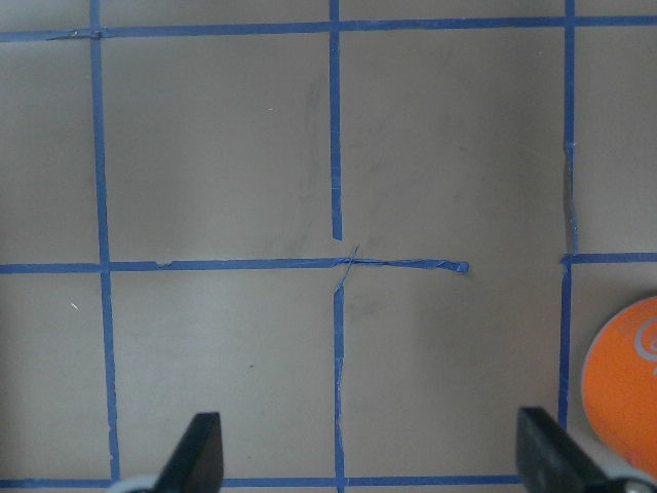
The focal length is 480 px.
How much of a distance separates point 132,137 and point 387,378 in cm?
36.6

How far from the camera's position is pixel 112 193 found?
49.5cm

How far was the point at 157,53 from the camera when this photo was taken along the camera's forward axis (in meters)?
0.483

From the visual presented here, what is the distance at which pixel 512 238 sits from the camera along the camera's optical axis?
0.494m

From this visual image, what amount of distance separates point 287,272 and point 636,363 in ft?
1.092

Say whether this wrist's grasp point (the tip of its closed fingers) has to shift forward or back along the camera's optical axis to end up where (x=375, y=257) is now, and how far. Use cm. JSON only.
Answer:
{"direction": "forward", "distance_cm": 33.7}

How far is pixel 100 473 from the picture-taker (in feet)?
1.706

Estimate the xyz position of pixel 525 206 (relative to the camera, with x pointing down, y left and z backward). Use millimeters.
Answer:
(-43, -201, -491)

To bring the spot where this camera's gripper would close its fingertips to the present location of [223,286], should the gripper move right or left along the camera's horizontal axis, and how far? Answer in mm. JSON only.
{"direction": "left", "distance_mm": 124}

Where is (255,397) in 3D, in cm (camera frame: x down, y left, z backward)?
(16.0, 8.0, -51.0)

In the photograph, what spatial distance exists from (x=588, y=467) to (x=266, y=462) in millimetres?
463

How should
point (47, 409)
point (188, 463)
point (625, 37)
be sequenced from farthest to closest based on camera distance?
point (47, 409) → point (625, 37) → point (188, 463)

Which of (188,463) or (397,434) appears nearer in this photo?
(188,463)

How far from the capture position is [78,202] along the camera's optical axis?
496 mm

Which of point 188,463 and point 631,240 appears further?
point 631,240

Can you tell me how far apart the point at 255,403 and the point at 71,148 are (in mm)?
329

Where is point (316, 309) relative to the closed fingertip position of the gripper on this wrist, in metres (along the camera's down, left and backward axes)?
(0.007, 0.026, -0.341)

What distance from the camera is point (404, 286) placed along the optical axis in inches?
19.65

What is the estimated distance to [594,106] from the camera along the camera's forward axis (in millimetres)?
482

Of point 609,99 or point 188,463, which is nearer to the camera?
point 188,463

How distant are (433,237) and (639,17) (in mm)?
300

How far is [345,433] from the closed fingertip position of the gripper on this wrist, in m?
0.380

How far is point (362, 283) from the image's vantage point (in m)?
0.499

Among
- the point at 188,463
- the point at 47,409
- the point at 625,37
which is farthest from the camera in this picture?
the point at 47,409

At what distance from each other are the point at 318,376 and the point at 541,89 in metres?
0.374

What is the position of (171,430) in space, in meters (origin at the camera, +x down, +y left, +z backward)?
(0.197, 0.171, -0.515)

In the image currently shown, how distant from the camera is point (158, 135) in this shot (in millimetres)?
489
